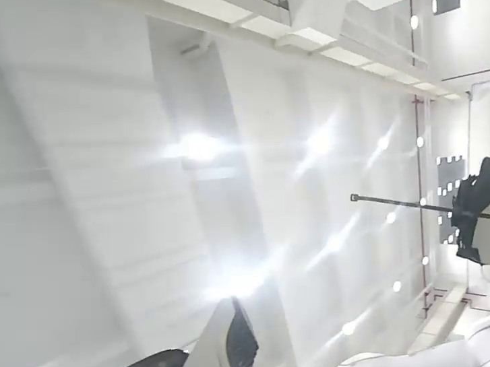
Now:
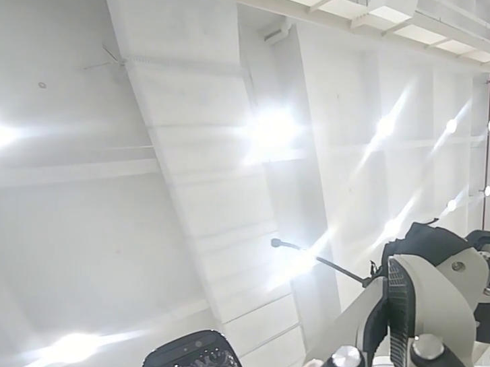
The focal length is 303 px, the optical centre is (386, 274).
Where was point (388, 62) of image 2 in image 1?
[317, 82]
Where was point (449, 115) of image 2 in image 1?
[380, 133]
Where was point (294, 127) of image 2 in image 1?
[222, 145]
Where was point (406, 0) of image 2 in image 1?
[330, 23]
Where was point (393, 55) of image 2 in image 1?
[321, 75]
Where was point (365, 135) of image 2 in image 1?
[300, 151]
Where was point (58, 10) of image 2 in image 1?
out of view
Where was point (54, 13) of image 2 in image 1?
out of view
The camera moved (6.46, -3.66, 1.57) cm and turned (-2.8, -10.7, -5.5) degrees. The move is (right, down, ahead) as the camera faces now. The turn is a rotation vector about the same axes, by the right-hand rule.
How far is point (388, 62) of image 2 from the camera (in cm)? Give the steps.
In image 1: (317, 82)
Lens distortion: small
With the camera's turn undone = (317, 82) rotated by (2.8, 10.7, 5.5) degrees = (393, 61)
Disparity in x = 393 - 388 = 5 px, too small to triangulate
Depth by eye ≈ 539.8 cm
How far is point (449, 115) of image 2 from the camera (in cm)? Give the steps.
In image 1: (380, 133)
Lens distortion: small
With the camera's turn undone = (380, 133) rotated by (2.8, 10.7, 5.5) degrees = (453, 115)
Disparity in x = 453 - 449 = 4 px, too small to triangulate
Depth by eye ≈ 656.0 cm
